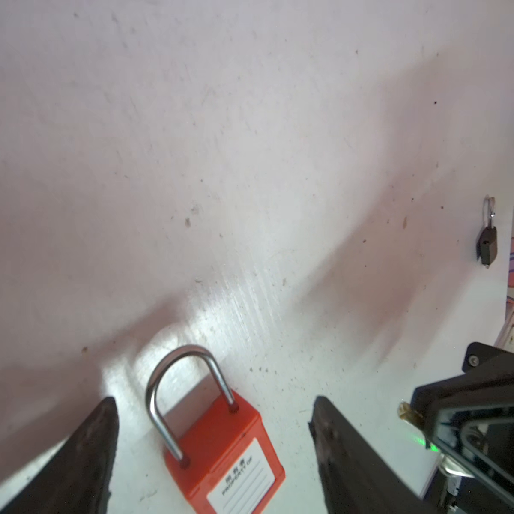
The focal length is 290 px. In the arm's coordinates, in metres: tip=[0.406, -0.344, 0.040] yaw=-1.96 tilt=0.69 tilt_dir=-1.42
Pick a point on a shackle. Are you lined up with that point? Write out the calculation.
Shackle: at (190, 350)
Where the gripper would land, going straight down: (173, 380)
Error right in the picture ≈ 0.004 m
Error up in the picture ≈ 0.014 m
Picture right, in the arm's axes = (cos(yaw), sin(yaw)) = (cos(-1.96), sin(-1.96)) = (-0.379, -0.925)
Picture up, in the arm's axes = (-sin(yaw), cos(yaw)) = (0.925, -0.379)
Move = error right × picture right + error up × picture up = 0.004 × (-0.379, -0.925) + 0.014 × (0.925, -0.379) = (0.011, -0.009) m
New position = tip + move = (0.406, -0.344) + (0.011, -0.009) = (0.417, -0.353) m
Distance to move = √(0.011² + (-0.009)²) = 0.014 m
Lined up (within 0.02 m)? 0.014 < 0.02, so yes
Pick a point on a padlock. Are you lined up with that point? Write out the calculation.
Padlock: at (225, 468)
Where the gripper would land, going straight down: (173, 380)
Error right in the picture ≈ 0.010 m
Error up in the picture ≈ -0.028 m
Picture right, in the arm's axes = (cos(yaw), sin(yaw)) = (cos(-1.96), sin(-1.96)) = (-0.379, -0.925)
Picture up, in the arm's axes = (-sin(yaw), cos(yaw)) = (0.925, -0.379)
Move = error right × picture right + error up × picture up = 0.010 × (-0.379, -0.925) + (-0.028) × (0.925, -0.379) = (-0.030, 0.001) m
New position = tip + move = (0.406, -0.344) + (-0.030, 0.001) = (0.376, -0.343) m
Distance to move = √((-0.030)² + 0.001²) = 0.030 m
Lined up (within 0.02 m)? 0.030 ≥ 0.02, so no
